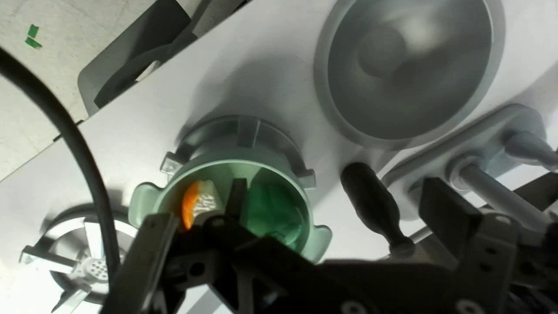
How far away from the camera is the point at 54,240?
304 mm

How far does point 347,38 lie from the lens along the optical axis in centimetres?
27.1

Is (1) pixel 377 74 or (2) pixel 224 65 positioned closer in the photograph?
(2) pixel 224 65

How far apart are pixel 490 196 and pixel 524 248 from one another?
173 mm

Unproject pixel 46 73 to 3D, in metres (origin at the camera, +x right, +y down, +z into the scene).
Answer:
(-0.787, -0.284, 1.086)

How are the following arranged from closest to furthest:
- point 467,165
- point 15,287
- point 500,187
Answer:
point 500,187, point 467,165, point 15,287

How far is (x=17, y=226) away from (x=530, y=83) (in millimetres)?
497

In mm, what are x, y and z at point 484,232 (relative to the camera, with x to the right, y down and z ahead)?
(67, 25, 104)

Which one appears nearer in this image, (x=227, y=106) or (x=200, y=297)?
(x=227, y=106)

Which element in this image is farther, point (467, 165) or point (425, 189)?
point (467, 165)

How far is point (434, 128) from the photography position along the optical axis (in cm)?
29.4

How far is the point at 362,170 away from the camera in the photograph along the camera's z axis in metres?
0.294

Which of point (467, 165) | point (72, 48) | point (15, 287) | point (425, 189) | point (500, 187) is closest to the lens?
point (425, 189)

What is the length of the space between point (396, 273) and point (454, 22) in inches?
10.35

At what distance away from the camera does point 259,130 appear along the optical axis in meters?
0.274

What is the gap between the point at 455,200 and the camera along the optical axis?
132mm

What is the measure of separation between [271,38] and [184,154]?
0.123 meters

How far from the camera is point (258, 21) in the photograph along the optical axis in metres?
0.252

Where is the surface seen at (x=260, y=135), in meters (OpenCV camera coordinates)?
(-0.016, -0.019, 0.275)

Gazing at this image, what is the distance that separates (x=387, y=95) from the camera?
306mm

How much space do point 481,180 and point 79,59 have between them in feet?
3.976

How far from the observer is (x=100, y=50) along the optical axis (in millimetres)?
1065

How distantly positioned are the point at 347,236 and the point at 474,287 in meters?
0.272
